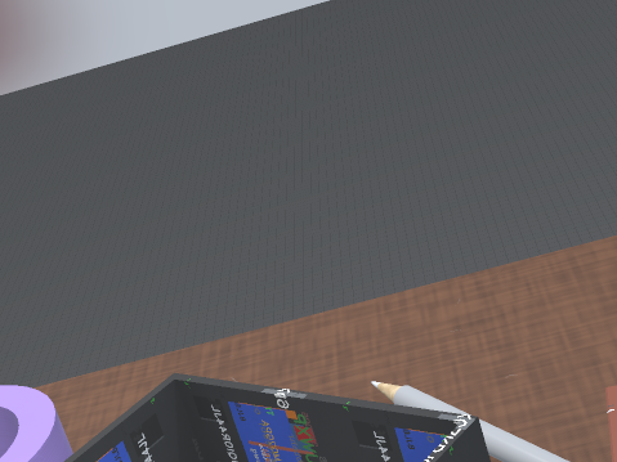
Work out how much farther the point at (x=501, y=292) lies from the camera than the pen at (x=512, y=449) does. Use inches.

5.5 in

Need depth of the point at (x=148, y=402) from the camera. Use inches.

21.3 in

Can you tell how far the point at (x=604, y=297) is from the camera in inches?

25.5 in

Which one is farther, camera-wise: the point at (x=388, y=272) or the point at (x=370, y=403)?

the point at (x=388, y=272)

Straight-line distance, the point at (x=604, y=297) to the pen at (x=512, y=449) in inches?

5.2 in

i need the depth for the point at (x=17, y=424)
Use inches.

23.7 in

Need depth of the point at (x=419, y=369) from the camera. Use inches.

25.0 in

